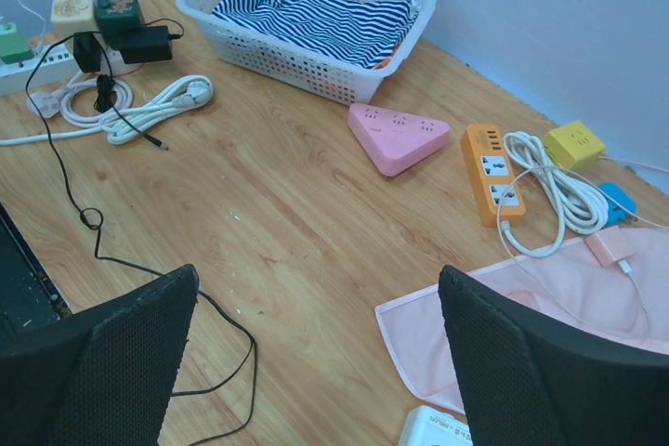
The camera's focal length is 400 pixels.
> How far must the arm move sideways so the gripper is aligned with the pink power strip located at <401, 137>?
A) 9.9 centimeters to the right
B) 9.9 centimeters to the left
A) 9.9 centimeters to the right
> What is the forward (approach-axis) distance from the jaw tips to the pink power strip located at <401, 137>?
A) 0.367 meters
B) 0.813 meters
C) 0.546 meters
A) 0.367 meters
